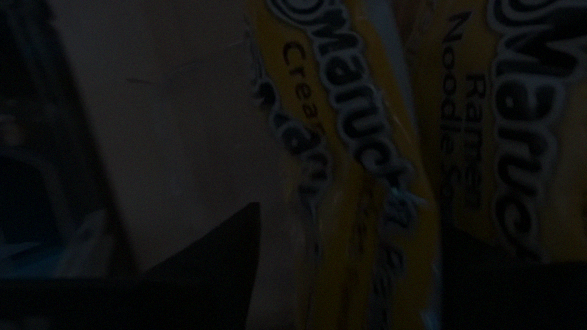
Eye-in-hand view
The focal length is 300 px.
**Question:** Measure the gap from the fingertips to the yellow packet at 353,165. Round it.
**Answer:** about 4 centimetres

